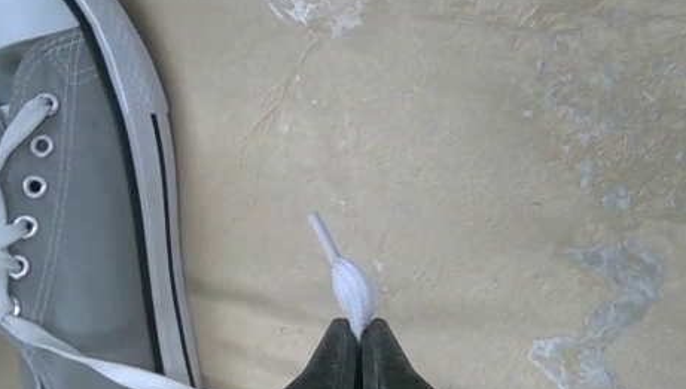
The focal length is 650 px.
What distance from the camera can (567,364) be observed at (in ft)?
0.723

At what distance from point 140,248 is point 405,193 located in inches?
4.46

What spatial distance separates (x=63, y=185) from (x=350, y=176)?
115mm

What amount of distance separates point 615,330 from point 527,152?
68mm

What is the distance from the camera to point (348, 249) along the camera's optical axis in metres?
0.256

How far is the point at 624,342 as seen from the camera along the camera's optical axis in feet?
0.695

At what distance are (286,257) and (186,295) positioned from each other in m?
0.056

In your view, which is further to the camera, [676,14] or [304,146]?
[304,146]

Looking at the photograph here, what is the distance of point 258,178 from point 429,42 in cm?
8.9

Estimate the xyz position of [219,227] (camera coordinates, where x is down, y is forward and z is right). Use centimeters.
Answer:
(1.5, 28.3, -5.3)

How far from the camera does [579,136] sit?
21.7 centimetres

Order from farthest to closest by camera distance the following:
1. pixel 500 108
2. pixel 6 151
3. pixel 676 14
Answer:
1. pixel 6 151
2. pixel 500 108
3. pixel 676 14

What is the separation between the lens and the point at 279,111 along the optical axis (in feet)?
0.878

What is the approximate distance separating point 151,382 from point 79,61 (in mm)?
131

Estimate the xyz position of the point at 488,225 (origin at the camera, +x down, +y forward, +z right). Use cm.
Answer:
(1.2, 23.1, 5.3)

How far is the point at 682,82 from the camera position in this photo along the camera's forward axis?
20.3cm

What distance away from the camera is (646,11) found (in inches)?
8.17

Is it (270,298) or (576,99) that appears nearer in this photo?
(576,99)

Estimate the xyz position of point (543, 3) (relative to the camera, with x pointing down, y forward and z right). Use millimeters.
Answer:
(-63, 222, 68)

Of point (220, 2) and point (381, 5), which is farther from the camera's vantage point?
point (220, 2)

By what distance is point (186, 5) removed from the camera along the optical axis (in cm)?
28.5

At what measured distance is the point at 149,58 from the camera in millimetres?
287

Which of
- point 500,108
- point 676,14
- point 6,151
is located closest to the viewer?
point 676,14
